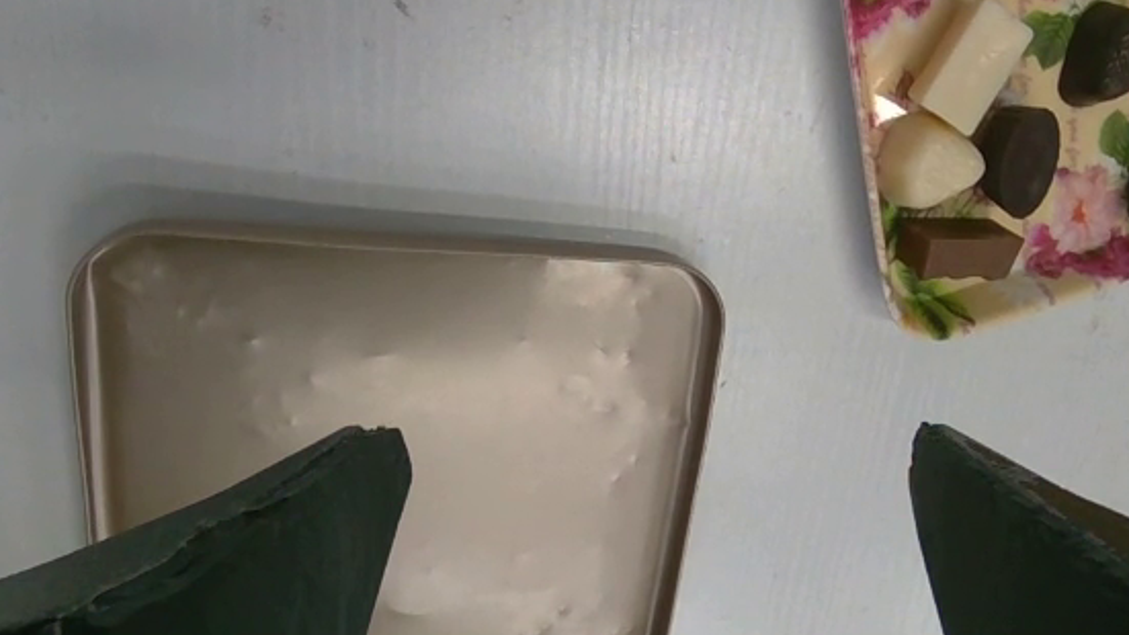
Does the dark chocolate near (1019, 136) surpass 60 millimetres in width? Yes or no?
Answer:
No.
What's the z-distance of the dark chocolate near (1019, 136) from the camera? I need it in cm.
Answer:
It's roughly 28.0 centimetres from the lens.
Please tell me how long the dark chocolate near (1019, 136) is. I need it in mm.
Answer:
close to 35 millimetres
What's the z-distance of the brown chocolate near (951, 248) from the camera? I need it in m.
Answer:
It's 0.286 metres away.
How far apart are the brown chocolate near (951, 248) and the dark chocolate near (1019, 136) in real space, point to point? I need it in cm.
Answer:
About 4.1 centimetres apart.
